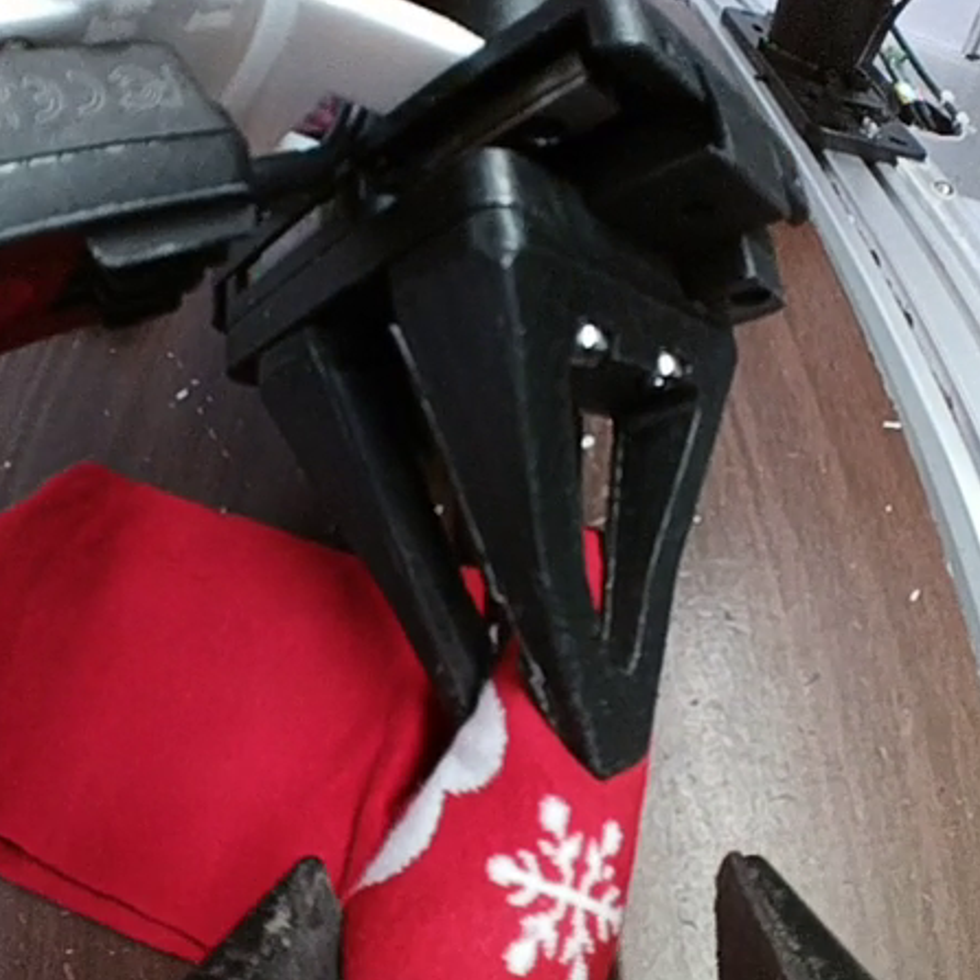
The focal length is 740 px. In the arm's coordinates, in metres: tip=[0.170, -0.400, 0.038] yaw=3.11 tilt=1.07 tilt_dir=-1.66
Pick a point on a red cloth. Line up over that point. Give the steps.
Red cloth: at (158, 698)
Spot straight below the gripper: (528, 893)
Offset right in the image ~ -0.068 m
Offset up in the image ~ 0.034 m
Image right, in the arm's axes = (cos(yaw), sin(yaw)) = (cos(3.11), sin(3.11)) = (-1.000, 0.032)
Image up, in the arm's axes = (-sin(yaw), cos(yaw)) = (-0.032, -1.000)
Move = offset right * image right + offset up * image up = -0.068 * (-1.000, 0.032) + 0.034 * (-0.032, -1.000) = (0.067, -0.036) m
New position = tip + move = (0.170, -0.400) + (0.067, -0.036) = (0.237, -0.436) m
Distance to move = sqrt(0.067**2 + (-0.036)**2) = 0.076 m
Lined up before moving (within 0.02 m)? 0.076 >= 0.02, so no
